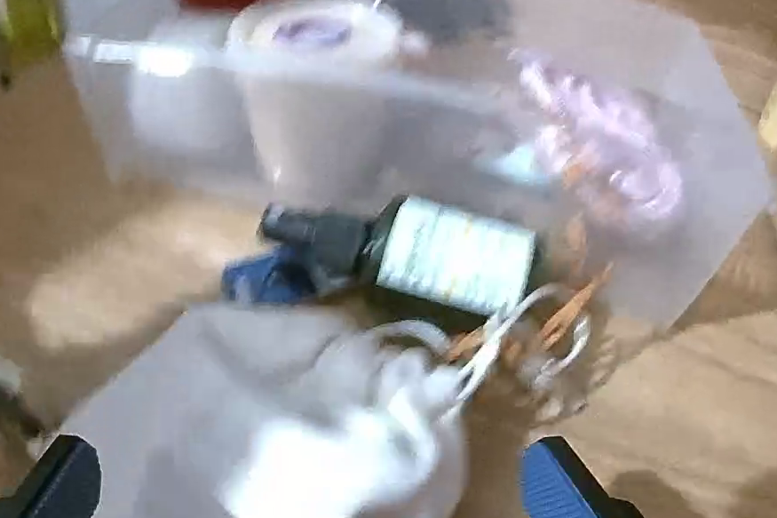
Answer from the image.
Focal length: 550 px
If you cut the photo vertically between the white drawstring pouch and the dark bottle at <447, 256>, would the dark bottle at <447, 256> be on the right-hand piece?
yes
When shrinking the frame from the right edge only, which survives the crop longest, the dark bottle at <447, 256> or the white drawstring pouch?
the white drawstring pouch
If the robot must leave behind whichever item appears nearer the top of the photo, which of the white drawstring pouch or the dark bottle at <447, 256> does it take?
the white drawstring pouch
